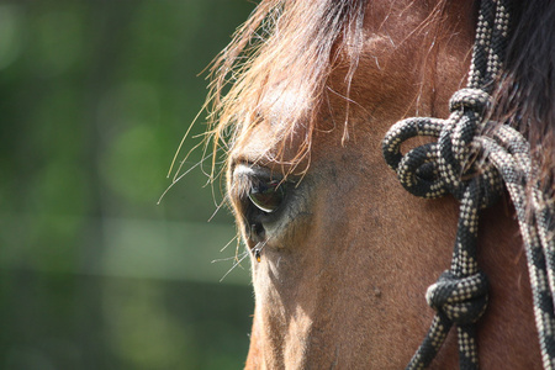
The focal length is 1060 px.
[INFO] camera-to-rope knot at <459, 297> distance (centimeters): 50
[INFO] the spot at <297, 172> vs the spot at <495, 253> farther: spot at <297, 172>
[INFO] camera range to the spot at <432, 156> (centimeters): 53
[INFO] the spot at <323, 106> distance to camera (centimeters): 59
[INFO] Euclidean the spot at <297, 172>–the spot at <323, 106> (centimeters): 4
